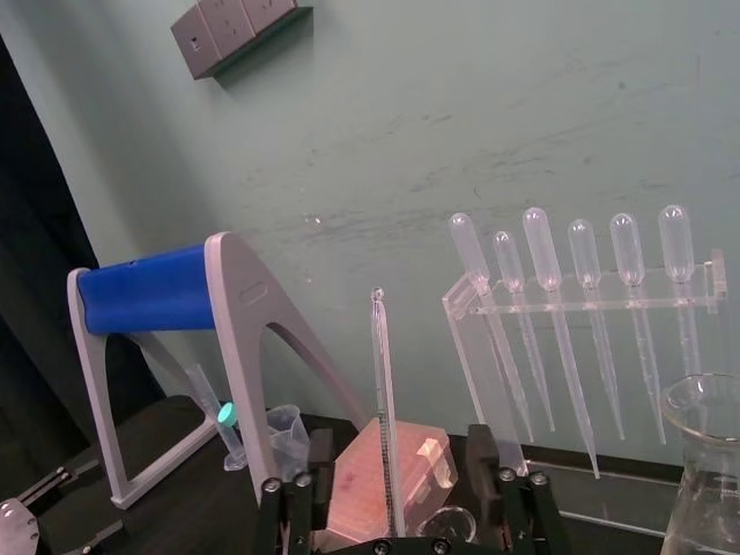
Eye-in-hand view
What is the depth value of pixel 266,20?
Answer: 0.631 metres
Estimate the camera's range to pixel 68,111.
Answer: 1.082 metres
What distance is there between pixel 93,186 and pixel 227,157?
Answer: 0.563 metres
